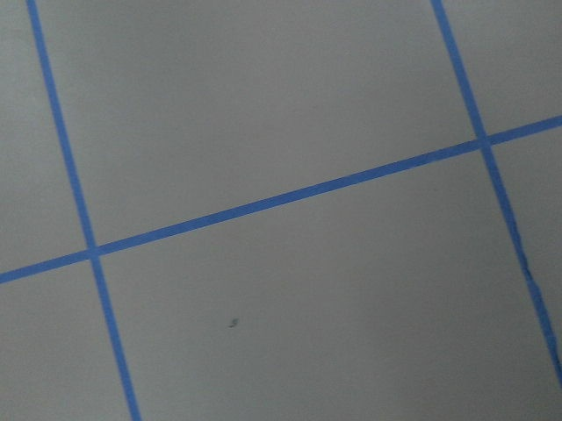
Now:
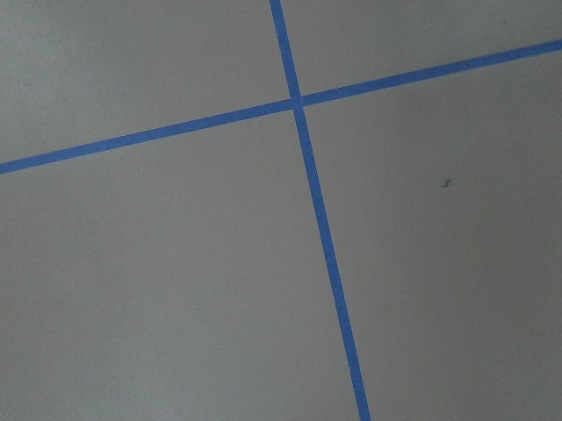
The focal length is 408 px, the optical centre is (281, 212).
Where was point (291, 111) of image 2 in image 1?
[87, 261]
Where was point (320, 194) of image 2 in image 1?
[117, 338]
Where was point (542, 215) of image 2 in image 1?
[325, 351]
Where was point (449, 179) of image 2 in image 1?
[234, 319]
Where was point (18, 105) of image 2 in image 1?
out of view
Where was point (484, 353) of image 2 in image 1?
out of view
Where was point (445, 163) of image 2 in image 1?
[231, 304]
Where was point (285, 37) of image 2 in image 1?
[81, 193]
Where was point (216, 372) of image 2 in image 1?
out of view
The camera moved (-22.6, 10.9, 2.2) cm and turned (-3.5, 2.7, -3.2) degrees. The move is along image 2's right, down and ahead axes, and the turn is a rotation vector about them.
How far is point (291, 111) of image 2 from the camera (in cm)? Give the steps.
Match in image 1: (87, 261)
Lens distortion: small
Corrected for the turn = (87, 261) rotated by (3.5, -2.7, 3.2) degrees = (62, 225)
Shift in x = 62 - 291 = -229 px
Pixels from centre = 62 - 281 = -219 px
Depth = (focal length · move right - pixels from centre · move ahead) / shift = (408 · (-22.6) - (-219) · 2.2) / (-229) = (-9220.8 - (-481.8)) / (-229) = -8739 / (-229) = 38.2 cm
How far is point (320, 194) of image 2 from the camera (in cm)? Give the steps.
Match in image 1: (117, 338)
Lens distortion: small
Corrected for the turn = (117, 338) rotated by (3.5, -2.7, 3.2) degrees = (91, 304)
Shift in x = 91 - 320 = -229 px
Pixels from centre = 91 - 281 = -190 px
Depth = (focal length · move right - pixels from centre · move ahead) / shift = (408 · (-22.6) - (-190) · 2.2) / (-229) = (-9220.8 - (-418)) / (-229) = -8802.8 / (-229) = 38.4 cm
